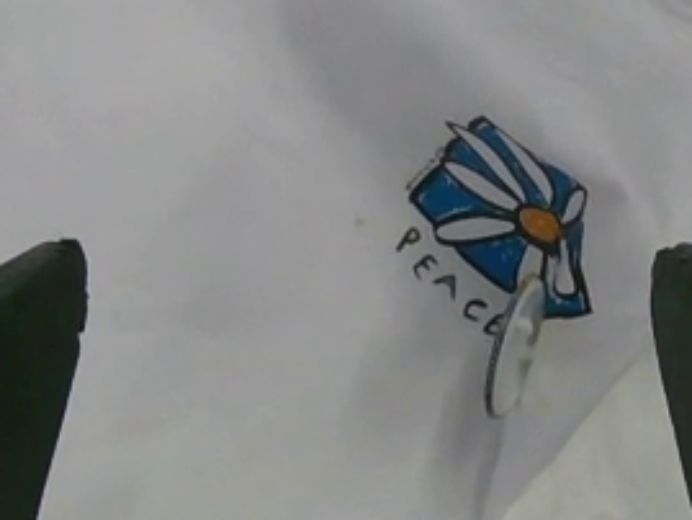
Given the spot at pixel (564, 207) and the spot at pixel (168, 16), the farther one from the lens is the spot at pixel (168, 16).
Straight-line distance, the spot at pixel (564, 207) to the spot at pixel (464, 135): 39 mm.
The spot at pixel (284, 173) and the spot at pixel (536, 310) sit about 102 mm from each other.
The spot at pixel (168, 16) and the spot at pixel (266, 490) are 163 mm apart.
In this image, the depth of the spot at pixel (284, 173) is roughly 347 mm.
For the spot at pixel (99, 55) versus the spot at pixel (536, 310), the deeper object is the spot at pixel (99, 55).
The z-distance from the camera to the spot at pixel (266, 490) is 335 mm.
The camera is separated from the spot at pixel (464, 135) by 309 mm.
